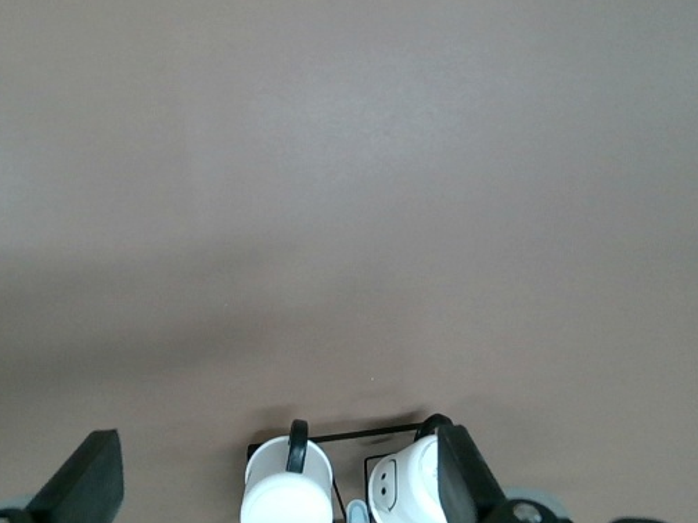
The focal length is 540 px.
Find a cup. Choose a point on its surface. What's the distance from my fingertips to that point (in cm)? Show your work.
Where the fingertips would meet: at (281, 436), depth ≈ 16.4 cm
Cup: at (287, 501), depth ≈ 49.5 cm
Ahead = object depth − fingertip depth = 49.5 − 16.4 = 33.1 cm
Right of the fingertips ≈ -1.6 cm
Down from the fingertips ≈ 18.2 cm
Total distance = √(ahead² + right² + down²) = √(33.1² + (-1.6)² + 18.2²) = 37.8 cm
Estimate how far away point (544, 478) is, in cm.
66.1
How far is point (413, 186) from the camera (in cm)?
60.9
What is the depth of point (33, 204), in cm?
59.4
